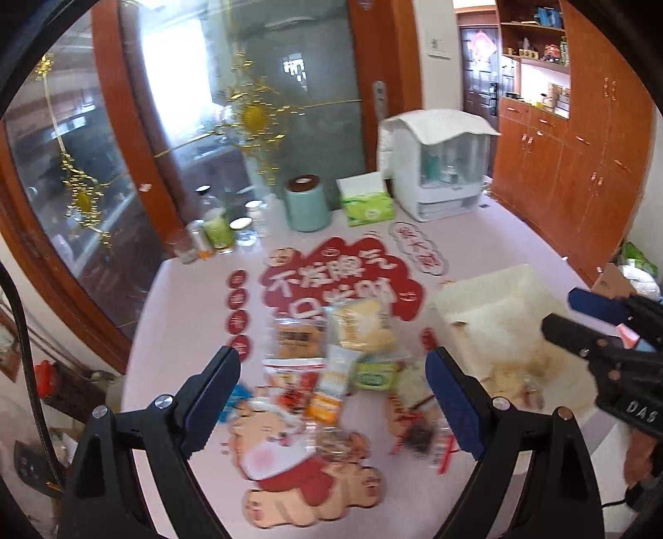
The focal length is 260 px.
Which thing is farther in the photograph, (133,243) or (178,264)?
(133,243)

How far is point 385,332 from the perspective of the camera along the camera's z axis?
0.41m

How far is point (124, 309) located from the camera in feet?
3.30

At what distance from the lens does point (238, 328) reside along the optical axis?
1.598 feet

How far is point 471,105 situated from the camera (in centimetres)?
215.7

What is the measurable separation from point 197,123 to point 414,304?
2.255 feet

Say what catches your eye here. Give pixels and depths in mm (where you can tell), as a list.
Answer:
- table [476, 249]: 561 mm
- glass door [249, 104]
- cabinets [579, 166]
- snacks [332, 353]: 377 mm

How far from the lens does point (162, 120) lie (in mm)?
465

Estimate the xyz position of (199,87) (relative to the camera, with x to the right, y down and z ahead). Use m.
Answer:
(-0.336, -0.497, 0.446)

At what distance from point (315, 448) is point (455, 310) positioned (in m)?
0.33

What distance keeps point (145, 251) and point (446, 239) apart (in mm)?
1939

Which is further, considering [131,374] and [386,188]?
[386,188]

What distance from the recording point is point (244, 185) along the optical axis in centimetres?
66.7

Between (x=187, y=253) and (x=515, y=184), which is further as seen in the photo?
(x=515, y=184)

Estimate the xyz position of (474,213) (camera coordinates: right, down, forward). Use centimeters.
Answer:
(44.0, -20.7, 67.0)

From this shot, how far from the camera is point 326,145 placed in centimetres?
65.5

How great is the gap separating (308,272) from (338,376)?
10.96 inches

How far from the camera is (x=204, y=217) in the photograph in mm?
610
